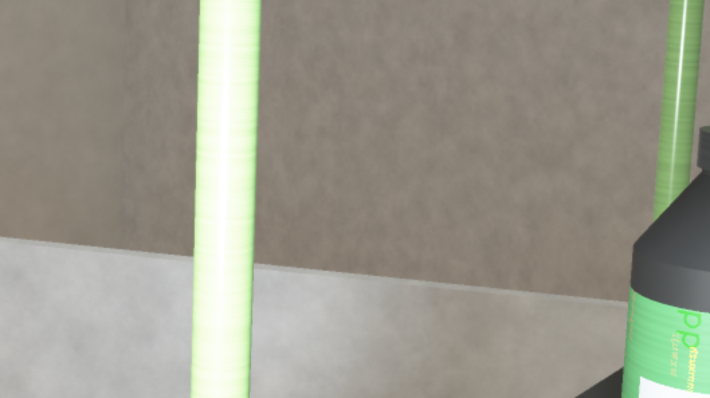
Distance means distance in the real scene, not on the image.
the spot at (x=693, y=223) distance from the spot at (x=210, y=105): 19 centimetres.
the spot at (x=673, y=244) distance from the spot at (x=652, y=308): 2 centimetres.
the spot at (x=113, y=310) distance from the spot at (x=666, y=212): 104 centimetres.
